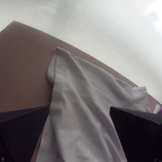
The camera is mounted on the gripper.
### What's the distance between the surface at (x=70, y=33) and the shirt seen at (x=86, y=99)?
14.6 in.

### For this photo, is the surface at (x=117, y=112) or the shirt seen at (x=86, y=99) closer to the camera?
The surface at (x=117, y=112).

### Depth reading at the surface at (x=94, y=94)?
14.4 in.

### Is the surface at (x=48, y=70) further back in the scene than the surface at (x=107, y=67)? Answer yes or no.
No.

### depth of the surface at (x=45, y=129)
9.7 in.

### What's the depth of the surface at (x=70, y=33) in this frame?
20.3 in.

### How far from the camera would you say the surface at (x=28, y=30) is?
14.4 in.

